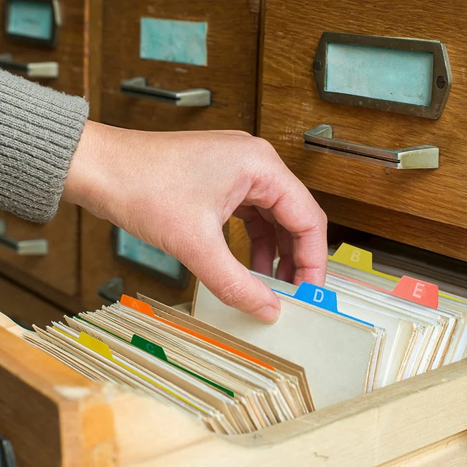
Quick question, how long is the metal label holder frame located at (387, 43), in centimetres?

Estimated 7.8 centimetres.

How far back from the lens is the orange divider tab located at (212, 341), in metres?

Close to 0.600 metres.

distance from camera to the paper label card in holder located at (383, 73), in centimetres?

I'd estimate 63.6 centimetres.

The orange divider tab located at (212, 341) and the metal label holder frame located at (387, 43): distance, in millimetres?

I'd say 193 millimetres.

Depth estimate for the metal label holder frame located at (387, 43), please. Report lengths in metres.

Approximately 0.626 metres.

